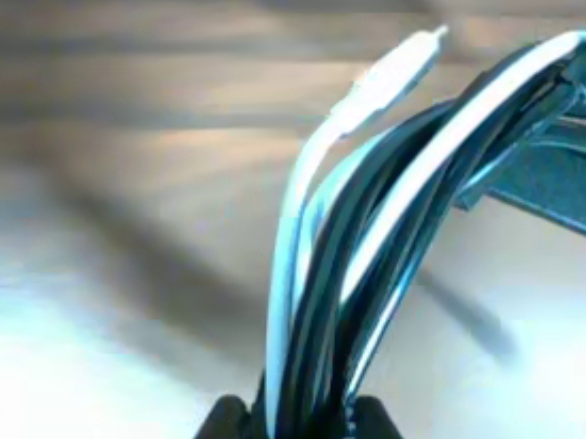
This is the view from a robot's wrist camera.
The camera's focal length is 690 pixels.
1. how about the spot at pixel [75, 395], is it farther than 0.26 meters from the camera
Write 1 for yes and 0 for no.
0
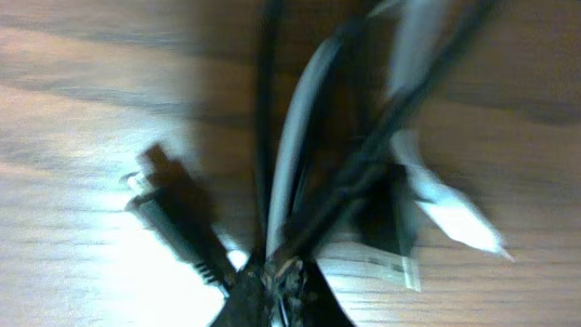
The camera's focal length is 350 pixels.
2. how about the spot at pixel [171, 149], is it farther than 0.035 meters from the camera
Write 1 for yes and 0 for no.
1
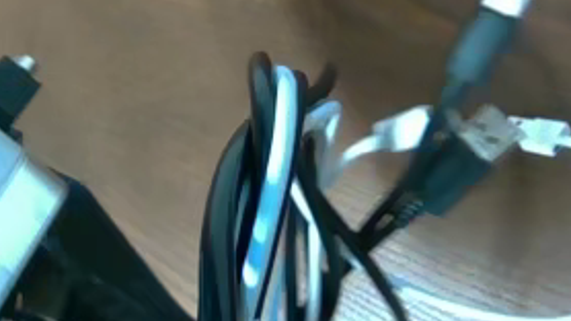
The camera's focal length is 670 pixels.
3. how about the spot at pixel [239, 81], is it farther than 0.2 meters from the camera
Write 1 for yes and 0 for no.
1
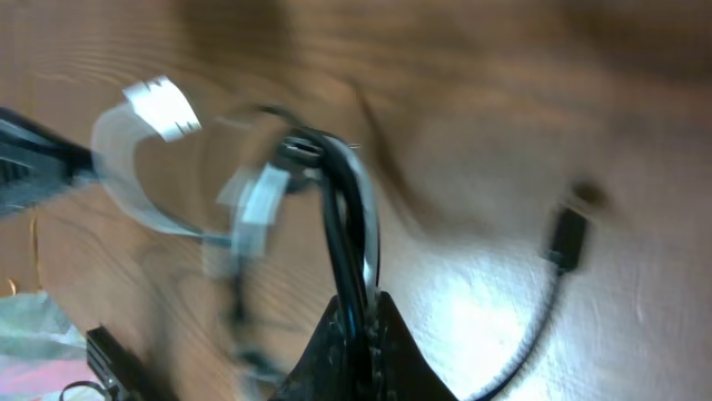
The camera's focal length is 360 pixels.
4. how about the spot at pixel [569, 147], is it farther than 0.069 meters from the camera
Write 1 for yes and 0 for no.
1
